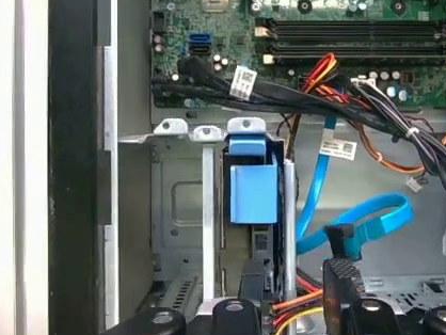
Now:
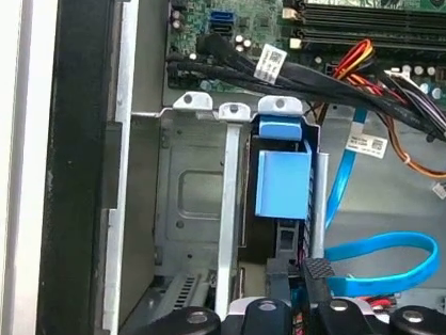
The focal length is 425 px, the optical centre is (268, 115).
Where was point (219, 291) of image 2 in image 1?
[205, 293]
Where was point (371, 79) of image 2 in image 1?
[339, 88]
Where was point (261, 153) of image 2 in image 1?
[232, 168]
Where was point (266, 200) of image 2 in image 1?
[239, 209]
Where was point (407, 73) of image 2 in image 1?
[373, 79]
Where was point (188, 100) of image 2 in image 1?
[166, 127]
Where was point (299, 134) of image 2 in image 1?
[264, 150]
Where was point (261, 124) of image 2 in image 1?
[231, 142]
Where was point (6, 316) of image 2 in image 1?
[20, 328]
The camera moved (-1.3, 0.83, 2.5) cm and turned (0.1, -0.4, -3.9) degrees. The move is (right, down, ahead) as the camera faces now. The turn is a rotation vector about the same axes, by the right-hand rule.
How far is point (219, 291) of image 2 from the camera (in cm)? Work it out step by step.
Same point in image 1: (205, 293)
Lens distortion: small
With the camera's turn undone = (205, 293) rotated by (-0.1, 0.4, 3.9) degrees = (196, 289)
Parallax in x = 196 - 219 = -23 px
Pixels from centre = 196 - 268 = -72 px
Depth = (focal length × move right - pixels from centre × move ahead) / parallax = (425 × (-1.3) - (-72) × 2.5) / (-23) = (-552.5 - (-180)) / (-23) = -372.5 / (-23) = 16.2 cm
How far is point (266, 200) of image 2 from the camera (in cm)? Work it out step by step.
Same point in image 1: (239, 209)
Lens distortion: small
With the camera's turn undone = (239, 209) rotated by (-0.1, 0.4, 3.9) degrees = (236, 208)
Parallax in x = 236 - 266 = -30 px
Pixels from centre = 236 - 268 = -32 px
Depth = (focal length × move right - pixels from centre × move ahead) / parallax = (425 × (-1.3) - (-32) × 2.5) / (-30) = (-552.5 - (-80)) / (-30) = -472.5 / (-30) = 15.8 cm
